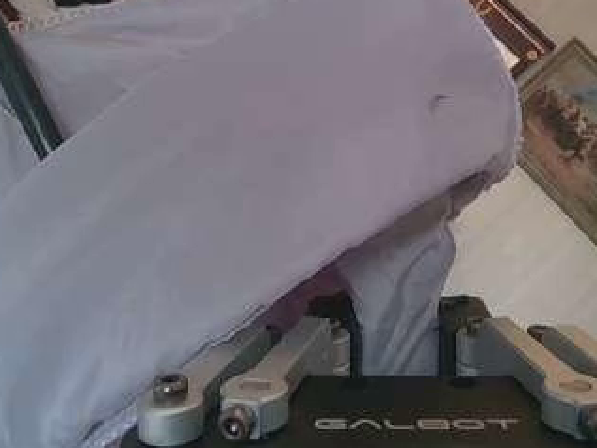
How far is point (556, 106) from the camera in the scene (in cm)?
339.2

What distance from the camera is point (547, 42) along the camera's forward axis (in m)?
3.379

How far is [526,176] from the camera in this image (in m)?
3.403

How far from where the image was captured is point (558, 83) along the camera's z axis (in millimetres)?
3389

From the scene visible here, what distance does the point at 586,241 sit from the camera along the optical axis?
338.0cm

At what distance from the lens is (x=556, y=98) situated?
3.391 meters

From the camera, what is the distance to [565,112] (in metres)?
3.383
